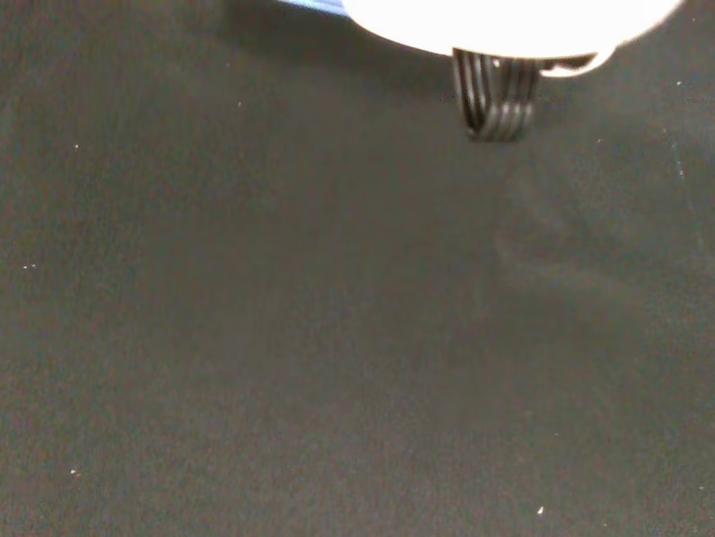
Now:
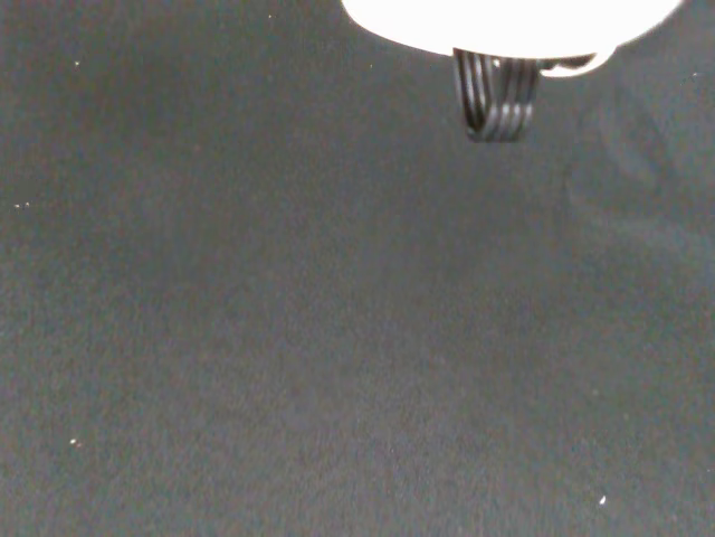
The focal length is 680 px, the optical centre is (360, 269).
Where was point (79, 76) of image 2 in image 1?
[79, 156]
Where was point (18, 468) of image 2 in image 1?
[25, 496]
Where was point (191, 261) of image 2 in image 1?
[175, 310]
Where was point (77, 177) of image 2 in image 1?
[77, 241]
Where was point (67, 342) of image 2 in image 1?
[68, 384]
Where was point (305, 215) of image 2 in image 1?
[273, 267]
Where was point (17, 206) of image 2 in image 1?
[25, 267]
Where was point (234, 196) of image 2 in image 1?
[211, 253]
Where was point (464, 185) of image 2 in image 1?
[407, 238]
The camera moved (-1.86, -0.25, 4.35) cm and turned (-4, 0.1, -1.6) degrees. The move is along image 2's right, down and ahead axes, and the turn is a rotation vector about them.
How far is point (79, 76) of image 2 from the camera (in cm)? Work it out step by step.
Match in image 1: (79, 156)
Lens distortion: small
Corrected for the turn = (79, 156) rotated by (4, -0.1, 1.6) degrees = (77, 98)
Disparity in y = 98 - 76 = 22 px
Pixels from centre = 98 - 269 = -171 px
Depth = (focal length · move down - pixels from centre · move ahead) / disparity = (680 · (-0.25) - (-171) · 4.35) / 22 = (-170 - (-743.85)) / 22 = 573.85 / 22 = 26.1 cm
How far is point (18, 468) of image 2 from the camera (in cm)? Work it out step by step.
Match in image 1: (25, 496)
Lens distortion: small
Corrected for the turn = (25, 496) rotated by (4, -0.1, 1.6) degrees = (25, 435)
Disparity in y = 435 - 468 = -33 px
Pixels from centre = 435 - 269 = 166 px
Depth = (focal length · move down - pixels from centre · move ahead) / disparity = (680 · (-0.25) - 166 · 4.35) / (-33) = (-170 - 722.1) / (-33) = -892.1 / (-33) = 27.0 cm
